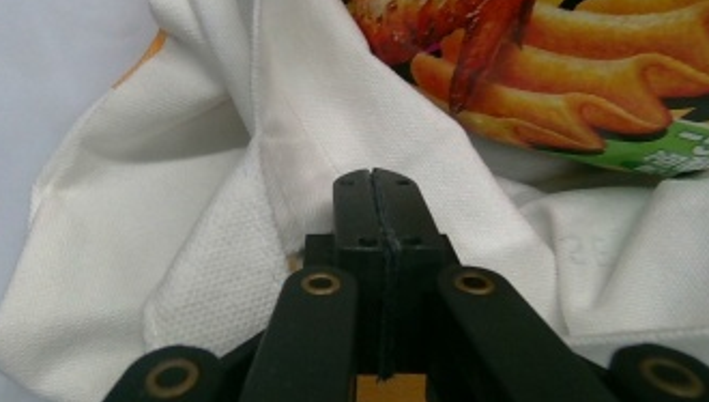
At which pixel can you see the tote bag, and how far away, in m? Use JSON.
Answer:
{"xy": [222, 248], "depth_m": 0.092}

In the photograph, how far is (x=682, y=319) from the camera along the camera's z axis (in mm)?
115

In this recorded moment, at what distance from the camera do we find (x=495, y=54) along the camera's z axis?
12.2 cm

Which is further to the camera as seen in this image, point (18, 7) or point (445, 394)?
point (18, 7)

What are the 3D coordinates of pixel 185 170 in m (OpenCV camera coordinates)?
(-0.057, -0.010, 0.154)

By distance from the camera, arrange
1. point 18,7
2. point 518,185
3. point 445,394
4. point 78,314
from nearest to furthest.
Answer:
point 445,394 → point 78,314 → point 518,185 → point 18,7

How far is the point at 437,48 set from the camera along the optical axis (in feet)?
0.372

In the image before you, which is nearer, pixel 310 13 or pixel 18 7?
pixel 310 13

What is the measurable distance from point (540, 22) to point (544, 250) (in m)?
0.054

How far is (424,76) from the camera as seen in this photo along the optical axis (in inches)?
5.19

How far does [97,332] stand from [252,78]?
8.7cm

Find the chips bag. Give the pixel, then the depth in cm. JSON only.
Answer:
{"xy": [555, 33], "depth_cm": 11.3}

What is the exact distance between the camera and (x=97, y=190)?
14.6 cm

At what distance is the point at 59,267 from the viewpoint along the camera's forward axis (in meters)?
0.131

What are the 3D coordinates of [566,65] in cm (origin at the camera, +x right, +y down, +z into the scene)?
(5.3, -3.4, 11.9)

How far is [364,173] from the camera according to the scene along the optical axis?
10.3cm

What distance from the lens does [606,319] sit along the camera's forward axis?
11.3 centimetres

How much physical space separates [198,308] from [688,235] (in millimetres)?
128

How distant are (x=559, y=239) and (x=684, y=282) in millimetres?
30
